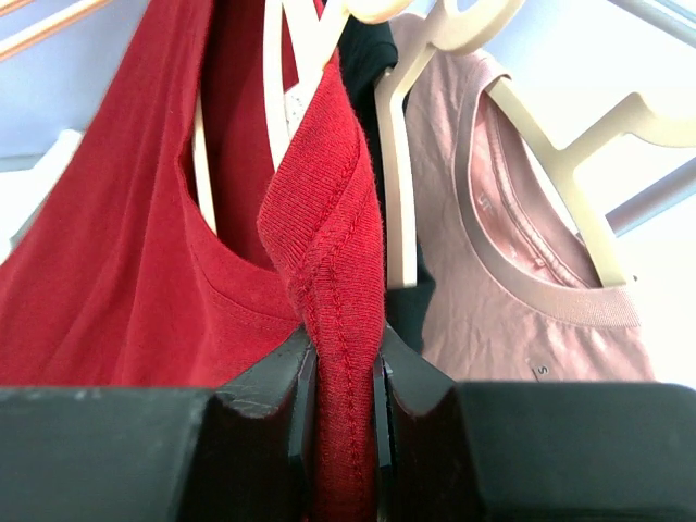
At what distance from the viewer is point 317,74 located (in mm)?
129

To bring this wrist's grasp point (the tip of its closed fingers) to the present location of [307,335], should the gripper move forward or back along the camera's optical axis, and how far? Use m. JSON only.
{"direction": "back", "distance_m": 0.037}

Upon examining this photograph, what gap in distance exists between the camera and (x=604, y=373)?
0.24 m

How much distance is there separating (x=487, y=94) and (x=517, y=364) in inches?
7.52

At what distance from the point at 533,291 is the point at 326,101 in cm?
21.8

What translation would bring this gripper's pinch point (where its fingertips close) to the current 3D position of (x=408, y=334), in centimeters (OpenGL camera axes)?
(2.8, -1.3, -4.2)

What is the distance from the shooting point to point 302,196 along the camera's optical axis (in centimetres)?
10.8

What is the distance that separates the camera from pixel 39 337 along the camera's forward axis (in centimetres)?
26.0

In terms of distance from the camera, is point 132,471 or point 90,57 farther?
point 90,57

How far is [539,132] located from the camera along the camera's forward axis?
10.58 inches

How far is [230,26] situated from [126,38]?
322 mm

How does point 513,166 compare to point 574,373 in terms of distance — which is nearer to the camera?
point 574,373

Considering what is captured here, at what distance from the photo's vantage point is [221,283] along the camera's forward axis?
172 millimetres

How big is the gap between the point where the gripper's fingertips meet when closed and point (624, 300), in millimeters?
172

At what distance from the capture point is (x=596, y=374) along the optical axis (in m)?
0.25

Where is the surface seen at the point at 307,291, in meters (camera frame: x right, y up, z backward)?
(-0.009, -0.008, -0.104)

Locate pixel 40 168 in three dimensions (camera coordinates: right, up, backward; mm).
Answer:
(-360, 108, -502)

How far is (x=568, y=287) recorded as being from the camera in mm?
259

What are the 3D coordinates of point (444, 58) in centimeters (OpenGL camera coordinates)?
(7.7, 15.6, -33.0)

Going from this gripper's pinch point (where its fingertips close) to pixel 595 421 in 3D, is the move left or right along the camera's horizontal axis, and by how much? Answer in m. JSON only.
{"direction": "right", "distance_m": 0.019}

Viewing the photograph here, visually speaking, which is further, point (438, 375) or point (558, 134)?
point (558, 134)

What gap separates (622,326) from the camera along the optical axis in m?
0.23

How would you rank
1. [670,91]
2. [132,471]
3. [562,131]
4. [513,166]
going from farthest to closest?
[513,166], [562,131], [670,91], [132,471]

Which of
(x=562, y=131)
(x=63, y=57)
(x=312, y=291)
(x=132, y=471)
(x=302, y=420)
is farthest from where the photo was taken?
(x=63, y=57)

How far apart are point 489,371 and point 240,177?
227mm

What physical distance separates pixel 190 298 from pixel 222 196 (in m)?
0.05

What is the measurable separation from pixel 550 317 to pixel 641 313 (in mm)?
54
